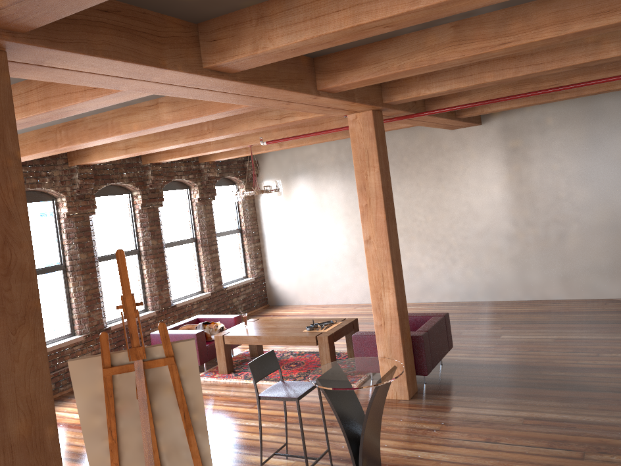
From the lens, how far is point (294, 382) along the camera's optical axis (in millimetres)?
5071

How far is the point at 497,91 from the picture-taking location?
268 inches

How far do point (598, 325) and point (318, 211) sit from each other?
5.57 metres

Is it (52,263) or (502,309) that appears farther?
(502,309)

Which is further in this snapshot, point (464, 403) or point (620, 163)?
point (620, 163)

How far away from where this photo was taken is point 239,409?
21.8 feet

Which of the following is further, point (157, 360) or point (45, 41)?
point (157, 360)

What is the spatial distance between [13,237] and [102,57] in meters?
0.95

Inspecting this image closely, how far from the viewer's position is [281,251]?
12.3 meters

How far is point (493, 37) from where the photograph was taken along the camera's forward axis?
4.00 m

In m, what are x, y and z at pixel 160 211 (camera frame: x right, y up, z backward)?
(-2.61, 0.37, -10.07)

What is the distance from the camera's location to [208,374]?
805 cm

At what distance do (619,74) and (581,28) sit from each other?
294cm

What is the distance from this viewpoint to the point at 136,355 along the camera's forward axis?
10.8ft

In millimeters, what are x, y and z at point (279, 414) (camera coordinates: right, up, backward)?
(-327, -1932, -6320)

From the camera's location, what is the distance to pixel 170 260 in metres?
10.3

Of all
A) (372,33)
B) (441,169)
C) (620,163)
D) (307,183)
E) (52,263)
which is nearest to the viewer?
(372,33)

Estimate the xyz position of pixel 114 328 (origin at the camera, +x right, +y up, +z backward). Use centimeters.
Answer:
(-298, -144, -894)

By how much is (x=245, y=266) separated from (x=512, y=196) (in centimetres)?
552

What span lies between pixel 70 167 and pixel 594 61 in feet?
22.4

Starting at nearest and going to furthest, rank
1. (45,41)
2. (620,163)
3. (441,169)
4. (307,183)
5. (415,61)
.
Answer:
1. (45,41)
2. (415,61)
3. (620,163)
4. (441,169)
5. (307,183)

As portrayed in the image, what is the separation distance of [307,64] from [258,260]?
26.8ft

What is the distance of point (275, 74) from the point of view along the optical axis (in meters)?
4.15
